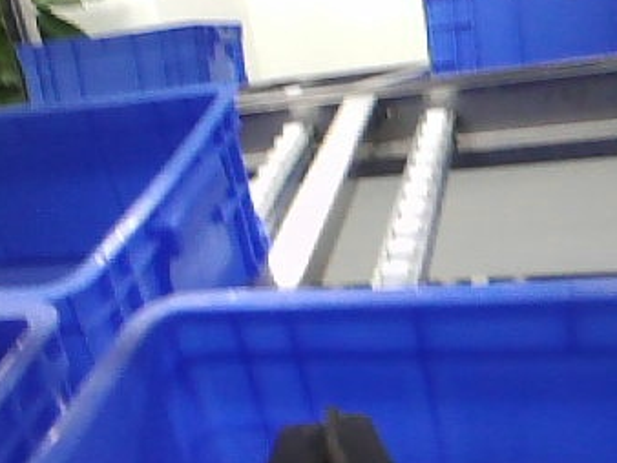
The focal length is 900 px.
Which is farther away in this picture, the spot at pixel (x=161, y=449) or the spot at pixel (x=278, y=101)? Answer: That would be the spot at pixel (x=278, y=101).
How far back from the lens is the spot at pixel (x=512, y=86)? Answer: Close to 1056 millimeters.
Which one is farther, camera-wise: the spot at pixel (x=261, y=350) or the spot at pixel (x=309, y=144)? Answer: The farther one is the spot at pixel (x=309, y=144).
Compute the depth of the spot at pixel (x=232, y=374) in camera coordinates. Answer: I'd estimate 469 millimeters.
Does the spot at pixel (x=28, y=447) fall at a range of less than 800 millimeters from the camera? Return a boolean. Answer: true
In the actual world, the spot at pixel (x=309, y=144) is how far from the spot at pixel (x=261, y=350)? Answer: It comes to 659 millimeters.
